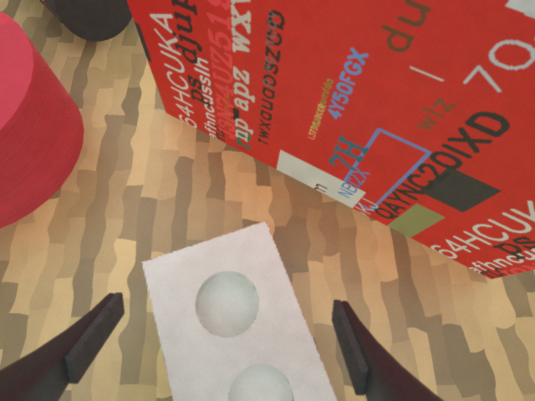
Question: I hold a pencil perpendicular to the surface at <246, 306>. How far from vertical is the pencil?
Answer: about 0 degrees

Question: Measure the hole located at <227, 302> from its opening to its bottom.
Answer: about 10 millimeters

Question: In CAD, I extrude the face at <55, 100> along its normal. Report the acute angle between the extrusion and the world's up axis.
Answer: about 90 degrees

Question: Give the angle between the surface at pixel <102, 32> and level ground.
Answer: about 90 degrees

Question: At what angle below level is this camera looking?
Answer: about 66 degrees

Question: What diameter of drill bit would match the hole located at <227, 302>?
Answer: about 26 millimeters

